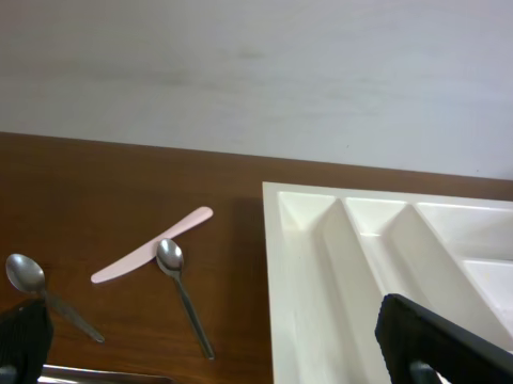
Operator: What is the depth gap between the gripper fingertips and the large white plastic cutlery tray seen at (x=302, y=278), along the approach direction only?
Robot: Looks like 21.1cm.
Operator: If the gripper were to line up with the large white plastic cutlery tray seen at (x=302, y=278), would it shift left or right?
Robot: Right for the large white plastic cutlery tray seen at (x=302, y=278).
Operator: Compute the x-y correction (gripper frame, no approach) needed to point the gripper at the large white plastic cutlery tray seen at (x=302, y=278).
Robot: To center the large white plastic cutlery tray seen at (x=302, y=278) on the tool axis, the gripper moves 8.8cm right and 16.5cm down.
